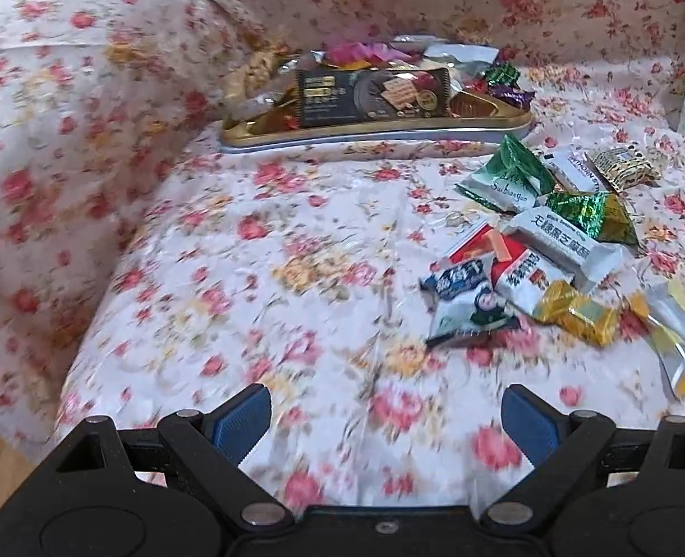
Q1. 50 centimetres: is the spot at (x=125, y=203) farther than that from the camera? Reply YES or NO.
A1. NO

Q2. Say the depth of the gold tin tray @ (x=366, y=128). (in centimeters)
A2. I'd say 35.3 centimetres.

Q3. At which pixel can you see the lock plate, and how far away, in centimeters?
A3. I'd need a view that shows the lock plate, and this one doesn't.

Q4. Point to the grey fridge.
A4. I don't see the grey fridge anywhere in the frame.

